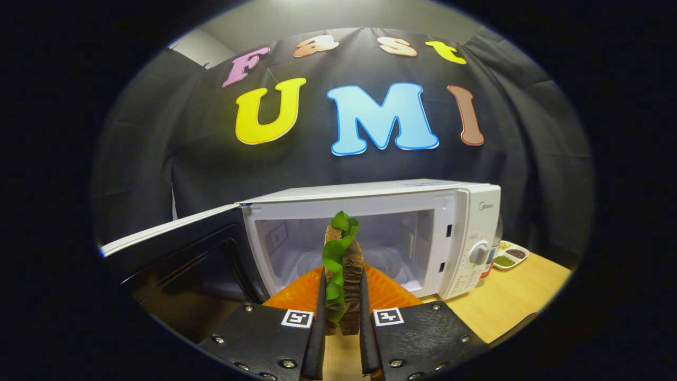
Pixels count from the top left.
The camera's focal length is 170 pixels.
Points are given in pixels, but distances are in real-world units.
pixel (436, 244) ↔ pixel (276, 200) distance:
23.8 centimetres
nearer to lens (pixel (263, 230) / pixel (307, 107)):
pixel (263, 230)
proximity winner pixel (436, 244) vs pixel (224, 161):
pixel (436, 244)
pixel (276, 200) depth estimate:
21.1 centimetres
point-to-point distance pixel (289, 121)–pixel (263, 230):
45.4 centimetres
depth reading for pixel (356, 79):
49.3 centimetres
